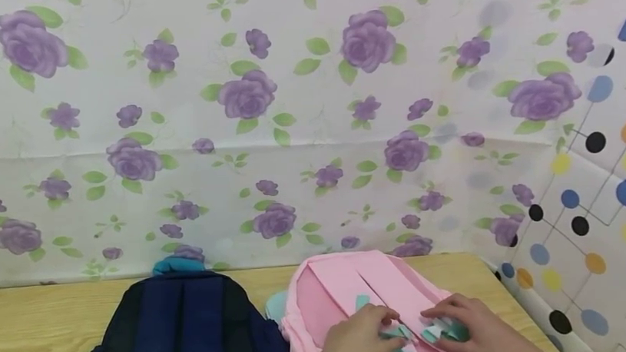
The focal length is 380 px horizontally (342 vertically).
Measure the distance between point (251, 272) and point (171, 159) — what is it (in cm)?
29.9

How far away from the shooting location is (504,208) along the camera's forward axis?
76.2 cm

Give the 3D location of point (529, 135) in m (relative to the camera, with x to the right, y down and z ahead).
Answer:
(0.349, -0.072, 0.684)

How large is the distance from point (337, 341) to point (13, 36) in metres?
0.60

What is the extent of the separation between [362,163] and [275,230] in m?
0.21

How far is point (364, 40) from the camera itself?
56.5 centimetres

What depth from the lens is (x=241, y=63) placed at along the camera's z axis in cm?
54.6

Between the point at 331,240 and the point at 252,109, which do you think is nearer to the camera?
the point at 252,109

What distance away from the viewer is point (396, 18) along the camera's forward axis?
1.845 ft

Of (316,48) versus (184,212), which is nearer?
(316,48)

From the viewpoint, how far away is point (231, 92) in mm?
562

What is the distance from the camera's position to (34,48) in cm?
45.5

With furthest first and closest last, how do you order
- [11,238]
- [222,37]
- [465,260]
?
[465,260], [11,238], [222,37]

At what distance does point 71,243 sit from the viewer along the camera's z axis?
619 mm

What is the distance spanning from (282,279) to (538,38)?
0.59 metres

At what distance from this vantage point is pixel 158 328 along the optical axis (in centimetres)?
53.9

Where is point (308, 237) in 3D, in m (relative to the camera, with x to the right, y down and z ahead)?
(-0.009, 0.135, 0.745)

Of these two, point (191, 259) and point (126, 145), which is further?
point (191, 259)

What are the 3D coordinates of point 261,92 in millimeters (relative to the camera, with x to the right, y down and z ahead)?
(-79, -141, 577)

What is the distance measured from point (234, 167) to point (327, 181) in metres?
0.17

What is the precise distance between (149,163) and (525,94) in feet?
2.00

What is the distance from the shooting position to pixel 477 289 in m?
0.75

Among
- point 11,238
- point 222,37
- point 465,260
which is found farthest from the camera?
point 465,260
